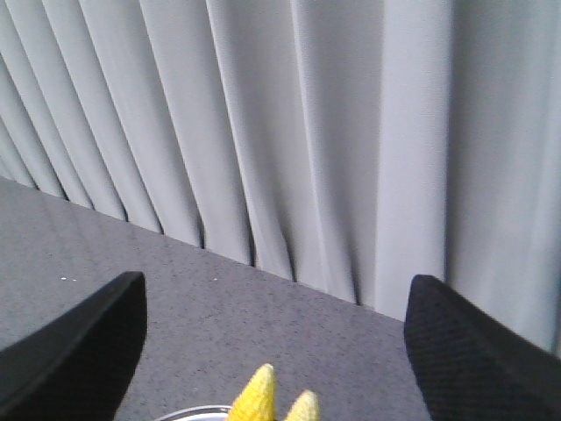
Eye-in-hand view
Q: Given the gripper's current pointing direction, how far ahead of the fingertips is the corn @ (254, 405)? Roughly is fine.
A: 17 cm.
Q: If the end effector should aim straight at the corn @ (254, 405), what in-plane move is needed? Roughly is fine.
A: Left: 2 cm, down: 22 cm.
